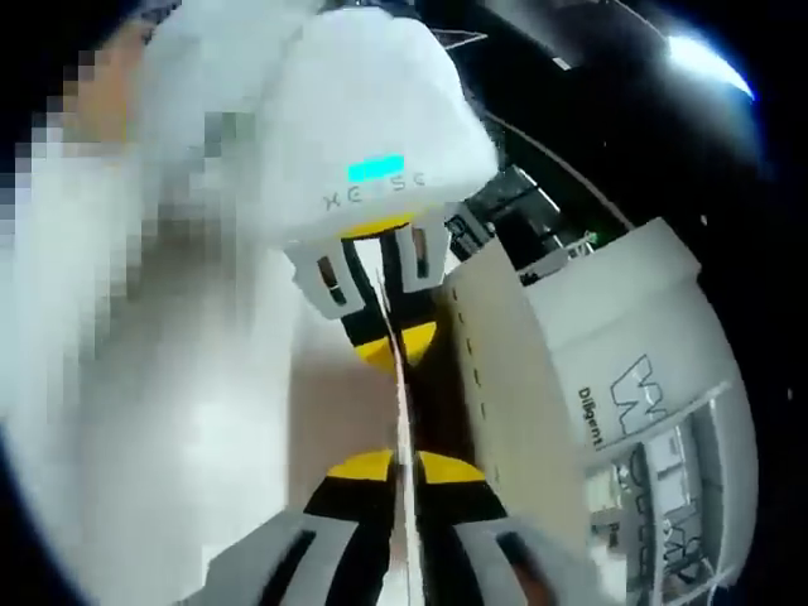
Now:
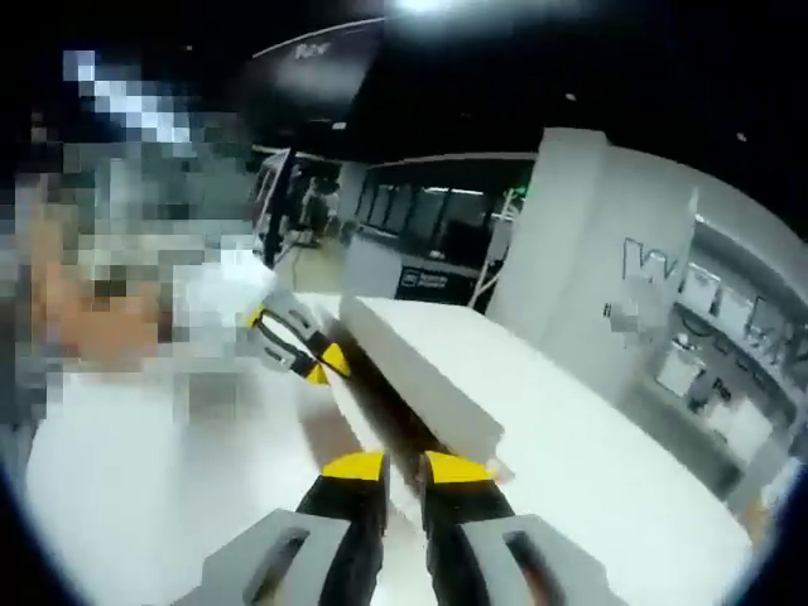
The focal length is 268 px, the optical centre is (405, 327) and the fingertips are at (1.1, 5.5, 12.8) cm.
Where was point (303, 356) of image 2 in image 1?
[374, 311]
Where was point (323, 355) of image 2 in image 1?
[405, 330]
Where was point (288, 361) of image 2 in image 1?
[348, 309]
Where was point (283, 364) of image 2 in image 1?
[339, 308]
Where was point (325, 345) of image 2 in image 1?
[419, 317]
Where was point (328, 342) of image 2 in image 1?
[427, 317]
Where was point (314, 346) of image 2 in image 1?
[402, 310]
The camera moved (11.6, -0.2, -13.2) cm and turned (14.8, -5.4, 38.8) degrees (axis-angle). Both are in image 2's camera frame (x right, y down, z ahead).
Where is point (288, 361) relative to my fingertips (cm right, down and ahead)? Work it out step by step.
Match in image 1: (348, 309)
Lens distortion: too large to triangulate
Depth by eye ≈ 25.8 cm
Right of the camera ≈ -12.1 cm
Down from the camera ≈ 3.6 cm
Offset = (right, down, depth) - fingertips = (-12.1, 3.6, 25.8) - (1.1, 5.5, 12.8) = (-13.2, -1.9, 13.0) cm
Between the fingers? no
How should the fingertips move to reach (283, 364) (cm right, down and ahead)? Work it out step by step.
Match in image 1: (339, 308)
Lens distortion: too large to triangulate
Depth by eye ≈ 25.5 cm
Right of the camera ≈ -12.6 cm
Down from the camera ≈ 3.8 cm
Offset = (right, down, depth) - fingertips = (-12.6, 3.8, 25.5) - (1.1, 5.5, 12.8) = (-13.7, -1.7, 12.7) cm
Between the fingers? no
